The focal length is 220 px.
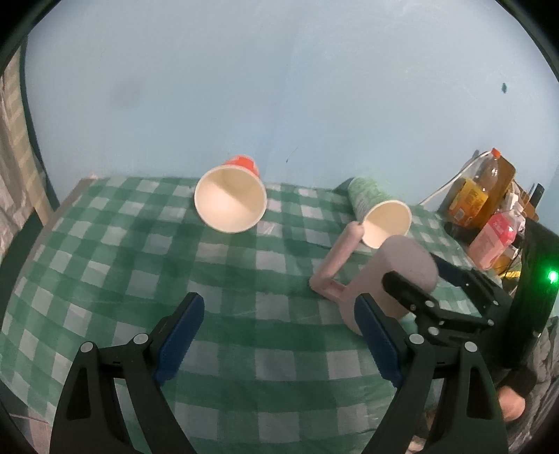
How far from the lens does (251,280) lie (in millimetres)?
229

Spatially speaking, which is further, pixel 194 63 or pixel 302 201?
pixel 302 201

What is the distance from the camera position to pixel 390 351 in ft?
0.215

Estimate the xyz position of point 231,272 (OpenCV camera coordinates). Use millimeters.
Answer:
(-51, 41, 231)

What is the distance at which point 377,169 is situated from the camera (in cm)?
39.5

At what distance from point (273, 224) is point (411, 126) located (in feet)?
1.113

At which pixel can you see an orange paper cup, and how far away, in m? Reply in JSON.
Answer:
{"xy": [230, 199], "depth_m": 0.288}

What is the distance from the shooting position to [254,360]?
0.166 m

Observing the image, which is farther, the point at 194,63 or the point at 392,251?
the point at 194,63

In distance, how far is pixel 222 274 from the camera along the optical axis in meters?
0.226

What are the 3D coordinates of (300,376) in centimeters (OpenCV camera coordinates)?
(2.1, 12.7, 16.3)

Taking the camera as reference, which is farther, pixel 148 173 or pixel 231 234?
pixel 148 173

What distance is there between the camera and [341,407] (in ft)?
0.468

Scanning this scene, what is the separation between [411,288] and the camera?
135mm

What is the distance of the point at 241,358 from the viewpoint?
16.5 centimetres

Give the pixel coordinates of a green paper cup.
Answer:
(378, 213)

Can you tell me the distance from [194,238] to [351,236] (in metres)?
0.183

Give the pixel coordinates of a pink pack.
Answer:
[494,238]

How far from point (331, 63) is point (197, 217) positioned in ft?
1.015

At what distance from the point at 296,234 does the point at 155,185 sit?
248mm
